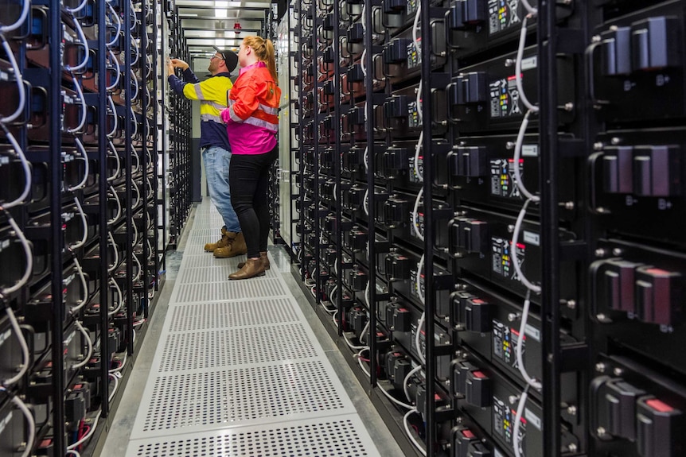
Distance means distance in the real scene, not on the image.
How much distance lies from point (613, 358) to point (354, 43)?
7.73 ft

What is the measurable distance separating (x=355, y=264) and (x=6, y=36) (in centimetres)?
234

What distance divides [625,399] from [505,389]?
0.57 m

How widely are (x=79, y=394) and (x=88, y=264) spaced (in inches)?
23.0

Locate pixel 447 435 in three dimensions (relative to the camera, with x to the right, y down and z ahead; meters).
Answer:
(0.40, 0.79, 2.18)

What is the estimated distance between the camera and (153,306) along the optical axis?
428 centimetres

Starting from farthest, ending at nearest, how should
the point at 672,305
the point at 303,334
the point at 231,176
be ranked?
the point at 231,176 → the point at 303,334 → the point at 672,305

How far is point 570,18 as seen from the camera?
1309 millimetres

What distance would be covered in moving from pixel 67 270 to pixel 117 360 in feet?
2.74

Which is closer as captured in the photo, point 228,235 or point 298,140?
point 298,140

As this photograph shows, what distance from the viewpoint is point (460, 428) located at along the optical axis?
1.98 metres

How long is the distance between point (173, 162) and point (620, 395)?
6.79 m

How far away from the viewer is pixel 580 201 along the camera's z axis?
51.2 inches

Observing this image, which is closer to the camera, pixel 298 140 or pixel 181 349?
pixel 181 349

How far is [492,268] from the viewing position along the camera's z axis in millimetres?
1752

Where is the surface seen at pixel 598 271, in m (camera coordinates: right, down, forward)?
(0.55, 0.09, 1.23)

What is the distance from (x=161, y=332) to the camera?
3803 mm

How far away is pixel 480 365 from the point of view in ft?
6.18

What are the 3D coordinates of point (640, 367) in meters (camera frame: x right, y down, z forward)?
(0.61, 0.29, 1.19)

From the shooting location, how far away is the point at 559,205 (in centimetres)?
135

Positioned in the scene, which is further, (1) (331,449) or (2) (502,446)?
(1) (331,449)

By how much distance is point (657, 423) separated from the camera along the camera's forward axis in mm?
1076

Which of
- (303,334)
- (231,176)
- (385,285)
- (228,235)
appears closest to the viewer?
(385,285)
